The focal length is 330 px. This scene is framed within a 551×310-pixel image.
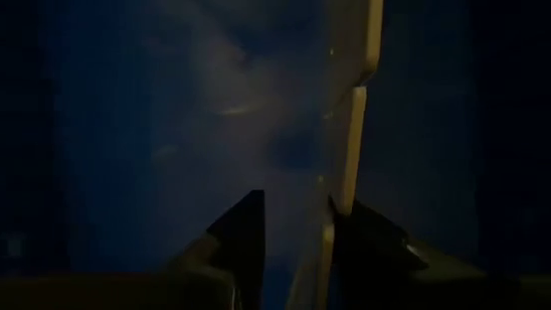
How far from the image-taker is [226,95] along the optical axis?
0.692 feet

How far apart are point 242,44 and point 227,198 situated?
10.2 centimetres

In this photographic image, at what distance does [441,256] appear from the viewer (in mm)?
64

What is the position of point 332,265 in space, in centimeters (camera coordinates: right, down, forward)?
(1.6, 3.1, 9.3)

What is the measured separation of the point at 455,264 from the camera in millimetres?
62

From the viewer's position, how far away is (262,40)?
20.7 centimetres

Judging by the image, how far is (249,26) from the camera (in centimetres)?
20.8

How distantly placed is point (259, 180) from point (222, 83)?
0.069 m

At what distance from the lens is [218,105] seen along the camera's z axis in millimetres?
212

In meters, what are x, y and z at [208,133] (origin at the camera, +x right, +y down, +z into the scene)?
(-0.045, -0.015, 0.213)

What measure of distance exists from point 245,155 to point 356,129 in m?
0.137

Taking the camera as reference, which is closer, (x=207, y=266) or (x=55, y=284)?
(x=55, y=284)

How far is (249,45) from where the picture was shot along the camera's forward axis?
208 millimetres

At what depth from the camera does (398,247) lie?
0.222ft

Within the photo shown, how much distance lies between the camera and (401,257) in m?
0.064

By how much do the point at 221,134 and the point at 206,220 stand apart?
5.9 centimetres

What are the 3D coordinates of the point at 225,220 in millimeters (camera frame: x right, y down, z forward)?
(-12, 16, 79)
